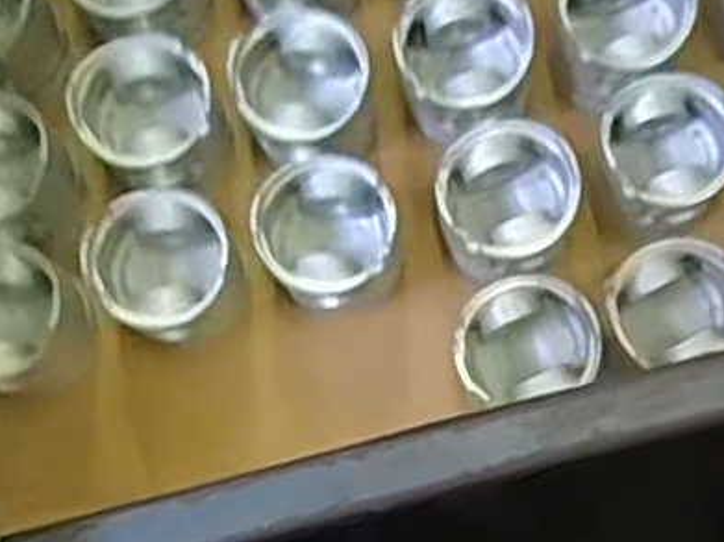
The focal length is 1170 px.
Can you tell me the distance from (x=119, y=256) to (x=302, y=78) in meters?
0.179

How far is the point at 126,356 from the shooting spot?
32.98 inches

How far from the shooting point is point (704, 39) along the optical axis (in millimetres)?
844

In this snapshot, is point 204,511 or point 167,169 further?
point 167,169

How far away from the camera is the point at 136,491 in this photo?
827 mm

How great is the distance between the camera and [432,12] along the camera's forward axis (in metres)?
0.812

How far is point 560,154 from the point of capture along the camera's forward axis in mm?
764

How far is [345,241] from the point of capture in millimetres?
812

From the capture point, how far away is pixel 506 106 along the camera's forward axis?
814 millimetres

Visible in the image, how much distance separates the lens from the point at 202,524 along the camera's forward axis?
355 mm

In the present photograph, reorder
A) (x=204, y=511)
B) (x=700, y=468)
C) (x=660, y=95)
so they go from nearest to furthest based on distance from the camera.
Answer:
(x=204, y=511)
(x=660, y=95)
(x=700, y=468)

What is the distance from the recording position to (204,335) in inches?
33.41

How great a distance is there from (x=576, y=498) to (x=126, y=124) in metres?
0.448

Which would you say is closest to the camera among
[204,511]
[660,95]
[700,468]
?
[204,511]

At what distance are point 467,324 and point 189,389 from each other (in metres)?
0.216

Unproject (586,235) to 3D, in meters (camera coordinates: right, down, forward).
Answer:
(0.162, -0.025, 0.832)

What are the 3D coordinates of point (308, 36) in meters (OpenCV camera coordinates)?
(-0.036, -0.160, 0.805)

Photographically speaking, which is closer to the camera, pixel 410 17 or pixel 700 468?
pixel 410 17

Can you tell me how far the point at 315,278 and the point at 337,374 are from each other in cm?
11.1

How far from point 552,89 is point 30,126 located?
14.42 inches

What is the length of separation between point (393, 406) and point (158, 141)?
9.77 inches

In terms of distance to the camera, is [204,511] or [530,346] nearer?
[204,511]

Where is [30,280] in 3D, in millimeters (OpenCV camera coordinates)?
(-217, 6, 793)
